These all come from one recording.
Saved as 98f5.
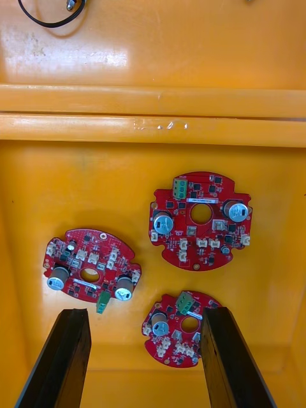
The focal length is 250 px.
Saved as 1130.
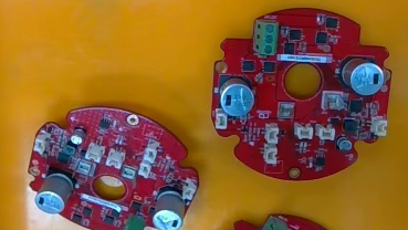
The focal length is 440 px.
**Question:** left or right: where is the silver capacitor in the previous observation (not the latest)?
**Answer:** Right.

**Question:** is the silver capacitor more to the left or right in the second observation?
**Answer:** Left.

